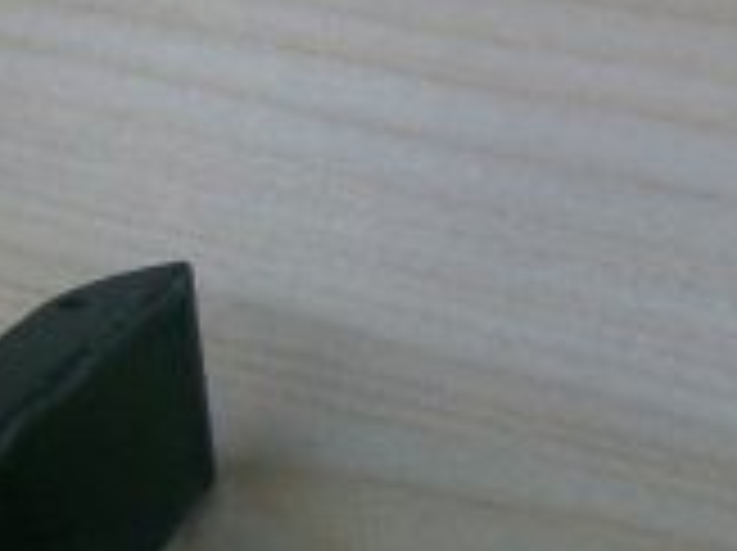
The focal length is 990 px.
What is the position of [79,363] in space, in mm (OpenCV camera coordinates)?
(-18, 6, 71)

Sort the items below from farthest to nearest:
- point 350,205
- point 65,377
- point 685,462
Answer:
point 350,205
point 685,462
point 65,377

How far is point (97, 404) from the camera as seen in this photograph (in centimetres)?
7.1

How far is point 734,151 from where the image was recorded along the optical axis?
10.9 cm

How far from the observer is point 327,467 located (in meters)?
0.104

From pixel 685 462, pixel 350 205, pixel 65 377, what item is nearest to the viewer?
pixel 65 377

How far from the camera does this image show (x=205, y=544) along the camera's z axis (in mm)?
104

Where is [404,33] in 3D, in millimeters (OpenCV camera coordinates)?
(5, -31, 126)

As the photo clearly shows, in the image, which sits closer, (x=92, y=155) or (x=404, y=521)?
(x=404, y=521)

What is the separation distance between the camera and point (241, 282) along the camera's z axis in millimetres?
115

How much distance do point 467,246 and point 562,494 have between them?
0.030 meters

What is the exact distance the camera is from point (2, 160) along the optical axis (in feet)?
0.425

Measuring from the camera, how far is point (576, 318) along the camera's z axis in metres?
0.105

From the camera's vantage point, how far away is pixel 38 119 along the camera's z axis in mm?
131

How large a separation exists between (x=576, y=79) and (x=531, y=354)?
0.118 feet

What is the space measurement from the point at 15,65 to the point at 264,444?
62 millimetres

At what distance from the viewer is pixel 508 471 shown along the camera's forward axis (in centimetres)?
10.0

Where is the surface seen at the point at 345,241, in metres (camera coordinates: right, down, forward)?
(-0.002, -0.004, 0.115)

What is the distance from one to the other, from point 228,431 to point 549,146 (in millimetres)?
48

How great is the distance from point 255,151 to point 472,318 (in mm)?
35

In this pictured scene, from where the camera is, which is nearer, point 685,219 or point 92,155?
point 685,219

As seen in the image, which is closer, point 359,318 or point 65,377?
point 65,377
